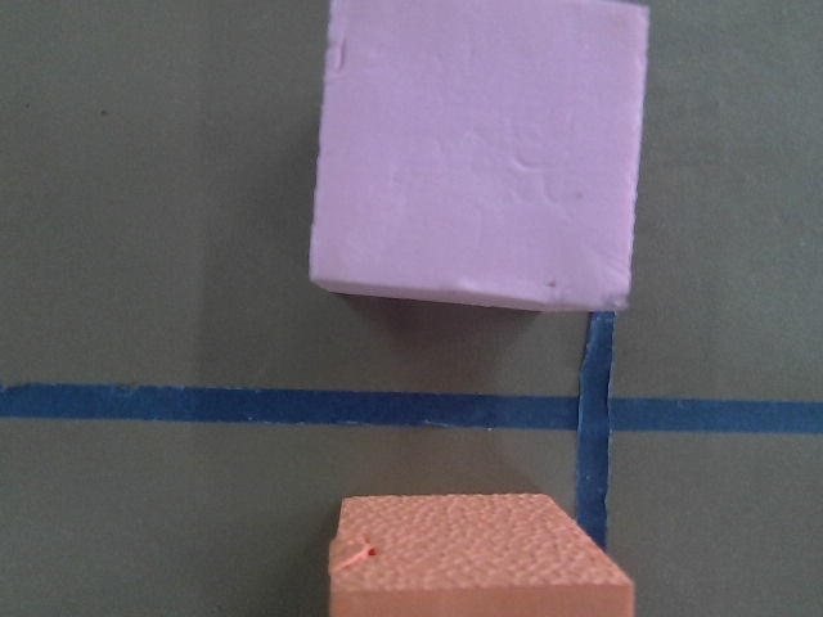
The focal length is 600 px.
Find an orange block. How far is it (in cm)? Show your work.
Pixel: (476, 559)
Edge pixels: (329, 555), (607, 555)
Span in the image = 607 − 329 = 278 px
True span ≈ 6.0 cm
Depth = focal length × true span ÷ span in the image = 600 × 6.0 ÷ 278 = 12.9 cm
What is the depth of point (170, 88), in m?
0.167
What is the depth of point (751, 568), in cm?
17.8
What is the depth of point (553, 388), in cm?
17.4
